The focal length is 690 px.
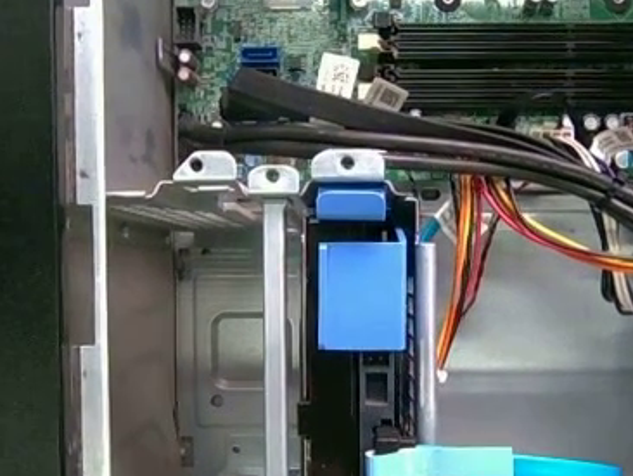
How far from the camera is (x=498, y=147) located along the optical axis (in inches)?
9.43

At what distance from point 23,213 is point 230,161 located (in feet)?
0.156

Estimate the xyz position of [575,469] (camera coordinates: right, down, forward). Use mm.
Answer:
(63, 56, 159)

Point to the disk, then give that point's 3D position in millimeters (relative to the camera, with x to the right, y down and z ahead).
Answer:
(358, 379), at (11, 35, 168)

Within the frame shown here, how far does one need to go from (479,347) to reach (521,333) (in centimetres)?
2.1

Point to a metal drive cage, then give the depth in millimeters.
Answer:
[223, 397], 318 millimeters

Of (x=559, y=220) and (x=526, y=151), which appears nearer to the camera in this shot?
(x=526, y=151)

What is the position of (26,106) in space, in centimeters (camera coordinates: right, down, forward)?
(-6.3, -2.8, 15.4)

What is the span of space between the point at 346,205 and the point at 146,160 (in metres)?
0.131

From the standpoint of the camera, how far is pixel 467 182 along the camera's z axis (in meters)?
0.249

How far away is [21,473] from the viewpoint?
5.91 inches

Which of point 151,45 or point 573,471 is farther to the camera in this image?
point 151,45

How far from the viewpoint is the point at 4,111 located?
154 millimetres

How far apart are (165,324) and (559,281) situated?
0.599 feet

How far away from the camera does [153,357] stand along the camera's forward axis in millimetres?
279

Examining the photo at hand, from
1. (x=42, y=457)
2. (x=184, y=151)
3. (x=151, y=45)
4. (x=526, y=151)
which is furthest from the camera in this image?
(x=184, y=151)

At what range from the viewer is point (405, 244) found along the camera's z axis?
16.6 centimetres

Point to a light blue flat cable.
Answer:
(486, 475)

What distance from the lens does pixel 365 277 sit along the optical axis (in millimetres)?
164

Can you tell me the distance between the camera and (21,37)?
15.4 cm
